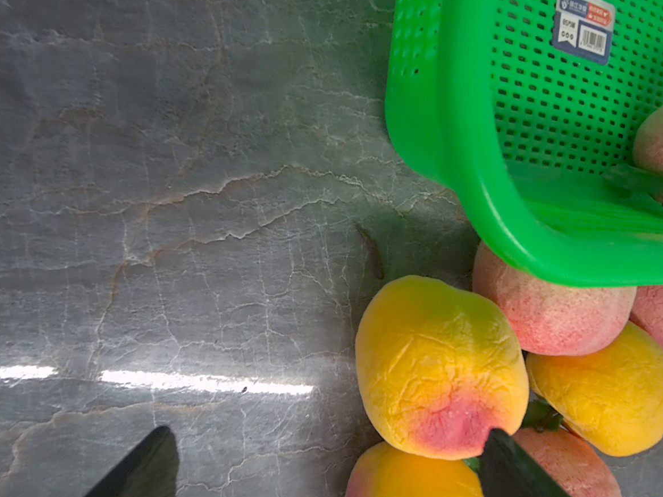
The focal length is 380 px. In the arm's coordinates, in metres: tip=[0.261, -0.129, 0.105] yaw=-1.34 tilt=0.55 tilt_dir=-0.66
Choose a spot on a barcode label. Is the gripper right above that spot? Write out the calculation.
Barcode label: at (592, 39)
Spot straight below the gripper: (234, 321)
Gap right in the picture: about 0.229 m
Gap up in the picture: about 0.145 m
Picture right, in the arm's axes = (cos(yaw), sin(yaw)) = (cos(-1.34), sin(-1.34)) = (0.229, -0.973)
Picture up, in the arm's axes = (-sin(yaw), cos(yaw)) = (0.973, 0.229)
Move = gap right * picture right + gap up * picture up = 0.229 * (0.229, -0.973) + 0.145 * (0.973, 0.229) = (0.194, -0.190) m
Goal = tip + move = (0.261, -0.129) + (0.194, -0.190) = (0.455, -0.319) m
Length of the move = sqrt(0.194^2 + (-0.190)^2) = 0.272 m
Lined up (within 0.02 m)? 0.272 >= 0.02, so no
